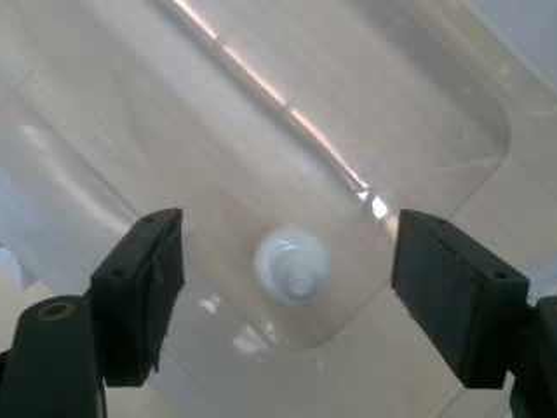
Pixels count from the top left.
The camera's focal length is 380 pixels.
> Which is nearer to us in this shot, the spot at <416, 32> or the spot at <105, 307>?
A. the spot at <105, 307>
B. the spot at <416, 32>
A
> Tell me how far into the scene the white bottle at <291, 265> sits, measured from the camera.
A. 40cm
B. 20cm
B
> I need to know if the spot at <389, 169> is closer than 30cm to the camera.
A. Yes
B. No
A
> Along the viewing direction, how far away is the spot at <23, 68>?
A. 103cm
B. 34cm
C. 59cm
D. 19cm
D
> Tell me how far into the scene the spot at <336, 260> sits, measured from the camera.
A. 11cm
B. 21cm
B
